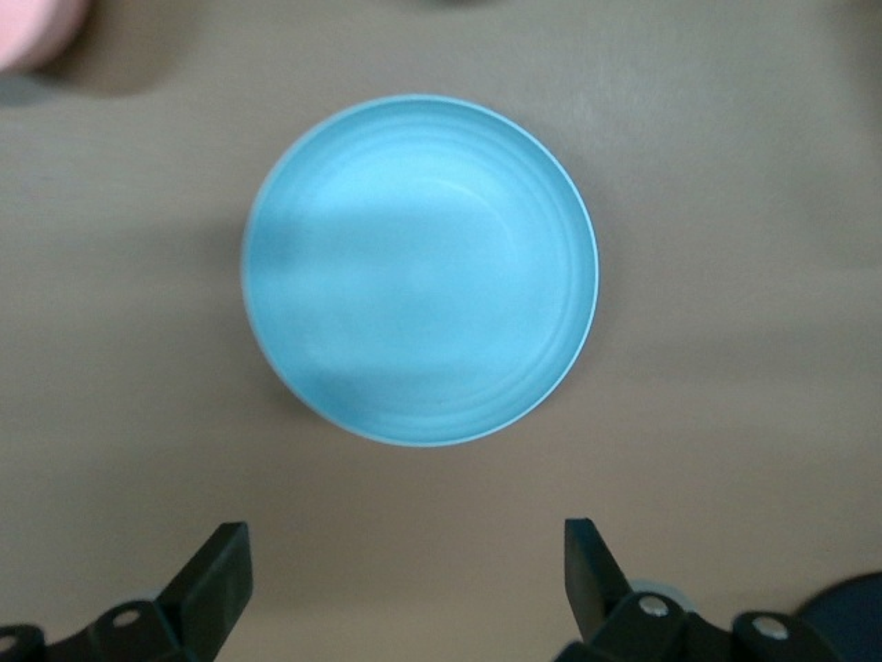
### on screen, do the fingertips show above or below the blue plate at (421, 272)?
below

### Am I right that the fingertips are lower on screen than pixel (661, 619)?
no

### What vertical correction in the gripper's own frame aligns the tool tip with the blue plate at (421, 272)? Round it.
up: 0.08 meters

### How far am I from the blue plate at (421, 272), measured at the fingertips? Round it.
approx 0.18 meters

